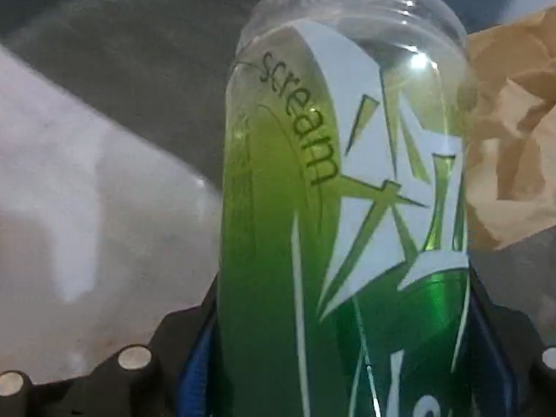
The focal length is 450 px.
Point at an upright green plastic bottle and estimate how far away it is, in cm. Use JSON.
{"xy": [346, 257], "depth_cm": 7.2}
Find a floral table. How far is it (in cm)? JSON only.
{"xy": [62, 184], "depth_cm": 20.1}
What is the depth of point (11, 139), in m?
0.206
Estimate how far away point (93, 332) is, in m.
0.164
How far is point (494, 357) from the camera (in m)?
0.072
